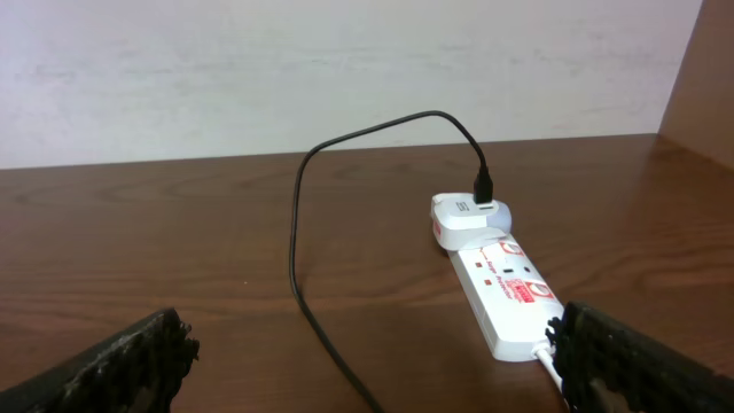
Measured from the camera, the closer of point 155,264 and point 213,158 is point 155,264.
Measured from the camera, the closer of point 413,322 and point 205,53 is point 413,322.
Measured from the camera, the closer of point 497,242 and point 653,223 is point 497,242.
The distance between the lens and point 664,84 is 60.1 cm.
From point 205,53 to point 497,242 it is 46.4 cm.
